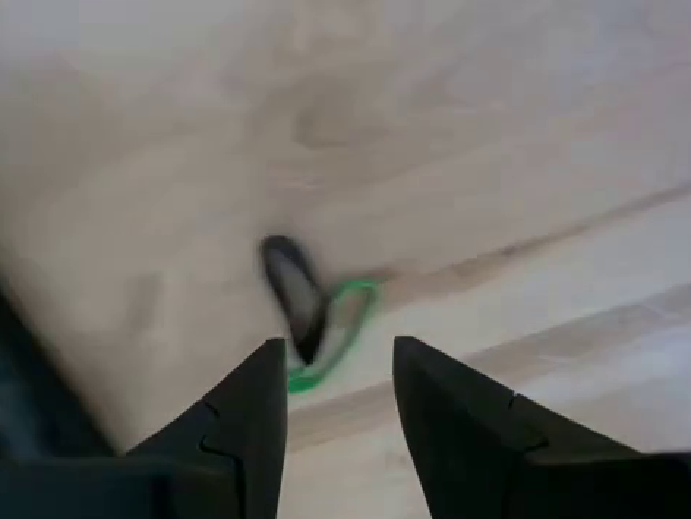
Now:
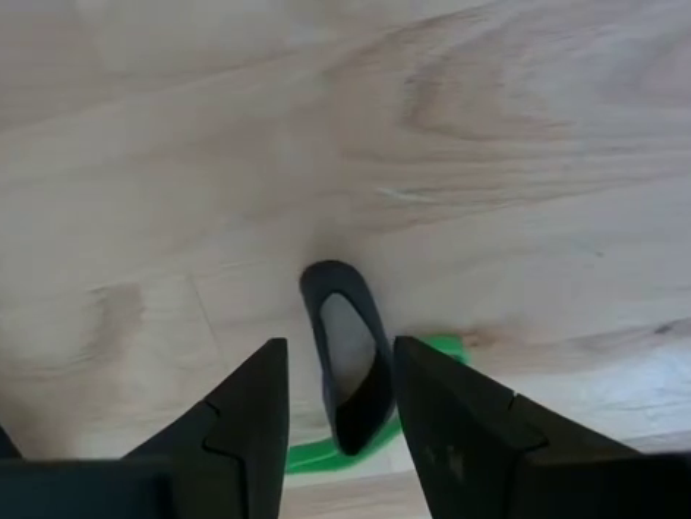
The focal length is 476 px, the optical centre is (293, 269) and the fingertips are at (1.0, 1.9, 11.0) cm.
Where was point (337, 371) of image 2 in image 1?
[295, 317]
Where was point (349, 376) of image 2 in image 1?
[302, 318]
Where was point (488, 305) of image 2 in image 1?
[386, 249]
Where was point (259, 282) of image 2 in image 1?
[231, 256]
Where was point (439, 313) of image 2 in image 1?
[358, 260]
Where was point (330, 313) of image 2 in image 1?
[283, 273]
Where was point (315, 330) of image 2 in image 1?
[275, 286]
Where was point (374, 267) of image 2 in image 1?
[305, 235]
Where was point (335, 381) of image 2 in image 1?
[294, 325]
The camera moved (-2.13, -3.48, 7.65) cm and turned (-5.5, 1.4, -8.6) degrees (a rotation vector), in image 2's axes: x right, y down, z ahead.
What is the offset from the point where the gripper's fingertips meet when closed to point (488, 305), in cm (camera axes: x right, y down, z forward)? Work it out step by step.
Match in image 1: (386, 249)
Lens distortion: small
Corrected for the turn = (386, 249) rotated by (5.5, -1.4, 8.6) degrees = (380, 217)
Disparity in x = 380 − 488 = -108 px
Pixels from centre = 380 − 293 = 87 px
Depth = (focal length × move right − pixels from centre × move ahead) ÷ disparity = (476 × (-2.13) − 87 × 7.65) ÷ (-108) = (-1013.88 − 665.55) ÷ (-108) = -1679.43 ÷ (-108) = 15.6 cm
Right of the camera = (x − centre x) × depth ÷ focal length = (488 − 293) × 15.6 ÷ 476 = 6.4 cm
Down from the camera = (y − centre y) × depth ÷ focal length = (305 − 269) × 15.6 ÷ 476 = 1.2 cm
From the fingertips = (right, down, depth) − fingertips = (6.4, 1.2, 15.6) − (1.0, 1.9, 11.0) = (5.4, -0.7, 4.6) cm
If I closed now, would that point be between the fingertips? no
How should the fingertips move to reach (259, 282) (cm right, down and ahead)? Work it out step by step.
Match in image 1: (231, 256)
Lens distortion: small
Corrected for the turn = (231, 256) rotated by (5.5, -1.4, 8.6) degrees = (225, 200)
Disparity in y = 200 − 282 = -82 px
Pixels from centre = 200 − 269 = -69 px
Depth = (focal length × move down − pixels from centre × move ahead) ÷ disparity = (476 × (-3.48) − (-69) × 7.65) ÷ (-82) = (-1656.48 − (-527.85)) ÷ (-82) = -1128.63 ÷ (-82) = 13.8 cm
Right of the camera = (x − centre x) × depth ÷ focal length = (259 − 293) × 13.8 ÷ 476 = -1.0 cm
Down from the camera = (y − centre y) × depth ÷ focal length = (282 − 269) × 13.8 ÷ 476 = 0.4 cm
From the fingertips = (right, down, depth) − fingertips = (-1.0, 0.4, 13.8) − (1.0, 1.9, 11.0) = (-2.0, -1.5, 2.8) cm
If I closed now, would that point be between the fingertips? no
